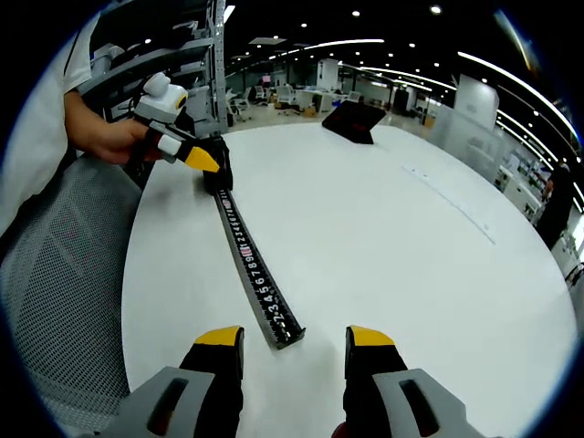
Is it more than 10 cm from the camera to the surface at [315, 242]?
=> Yes
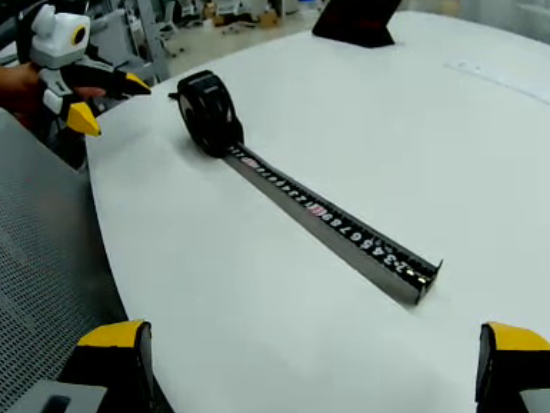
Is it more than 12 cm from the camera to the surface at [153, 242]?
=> Yes
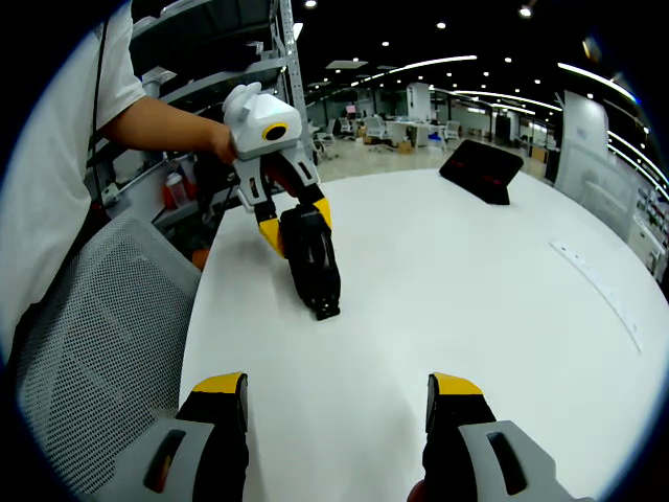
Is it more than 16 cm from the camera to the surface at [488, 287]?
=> Yes
